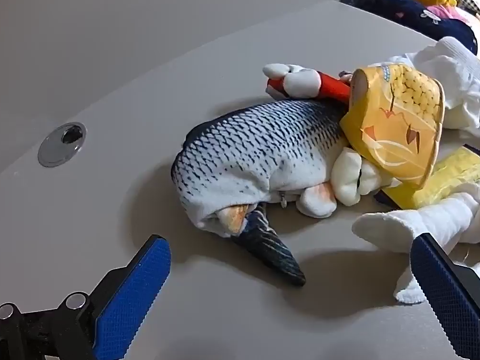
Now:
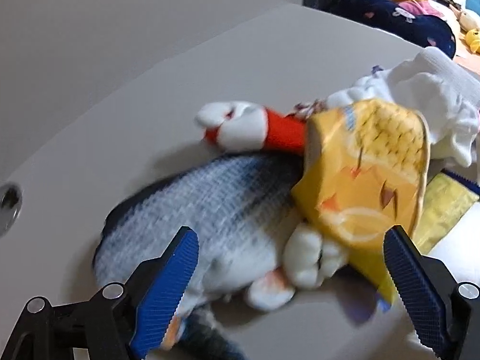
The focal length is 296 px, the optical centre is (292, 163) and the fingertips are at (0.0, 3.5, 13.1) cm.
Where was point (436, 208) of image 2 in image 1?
[457, 166]
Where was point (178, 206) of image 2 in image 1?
[254, 123]
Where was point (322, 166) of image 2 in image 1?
[366, 99]
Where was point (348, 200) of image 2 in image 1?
[383, 133]
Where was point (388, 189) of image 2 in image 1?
[412, 130]
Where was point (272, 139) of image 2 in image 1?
[324, 88]
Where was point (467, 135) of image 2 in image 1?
[476, 105]
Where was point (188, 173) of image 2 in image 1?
[258, 106]
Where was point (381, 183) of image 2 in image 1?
[407, 125]
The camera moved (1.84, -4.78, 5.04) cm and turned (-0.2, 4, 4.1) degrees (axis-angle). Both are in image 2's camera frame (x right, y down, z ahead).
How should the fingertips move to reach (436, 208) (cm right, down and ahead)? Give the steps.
In image 1: (457, 166)
Lens distortion: too large to triangulate
Depth ~ 20.9 cm
Right of the camera ~ 11.2 cm
Down from the camera ~ 3.5 cm
From the fingertips = (right, down, depth) - fingertips = (11.2, 3.5, 20.9) - (0.0, 3.5, 13.1) = (11.2, 0.0, 7.8) cm
Between the fingers? no
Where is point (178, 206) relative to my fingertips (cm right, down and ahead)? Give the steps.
In image 1: (254, 123)
Lens distortion: small
Corrected for the turn = (254, 123) rotated by (0.2, -4, -4.1) degrees = (230, 125)
Parallax in y = 125 - 206 = -81 px
Pixels from centre = 125 - 163 = -38 px
Depth = (focal length * move down - pixels from centre * move ahead) / parallax = (296 * (-4.78) - (-38) * 5.04) / (-81) = (-1414.88 - (-191.52)) / (-81) = -1223.36 / (-81) = 15.1 cm
Right of the camera ~ -6.2 cm
Down from the camera ~ 2.3 cm
From the fingertips = (right, down, depth) - fingertips = (-6.2, 2.3, 15.1) - (0.0, 3.5, 13.1) = (-6.2, -1.2, 2.0) cm
Between the fingers? no
